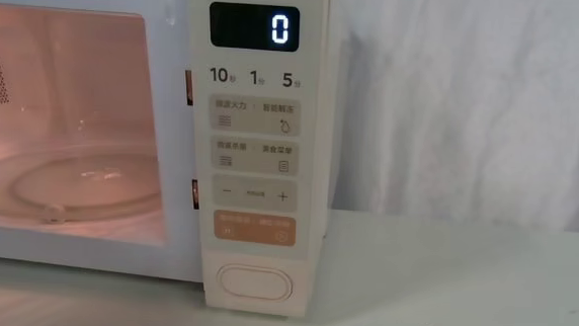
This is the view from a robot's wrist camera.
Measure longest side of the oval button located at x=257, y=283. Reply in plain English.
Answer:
close to 58mm
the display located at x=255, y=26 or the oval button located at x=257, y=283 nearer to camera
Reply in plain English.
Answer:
Looks like the display.
